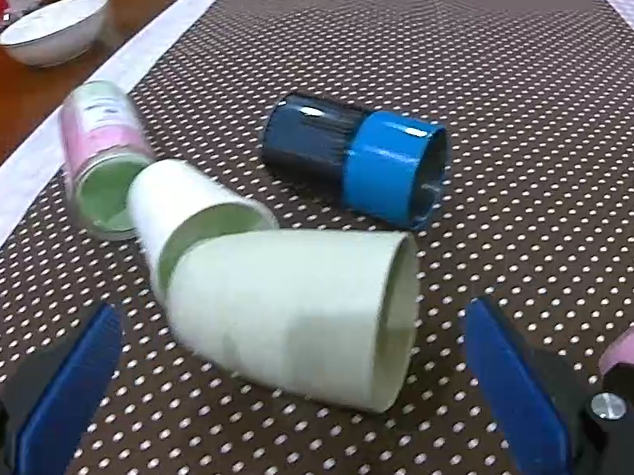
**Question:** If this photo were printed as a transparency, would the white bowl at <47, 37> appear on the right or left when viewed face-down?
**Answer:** right

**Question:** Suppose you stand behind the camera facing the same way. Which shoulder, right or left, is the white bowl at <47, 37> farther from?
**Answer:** right

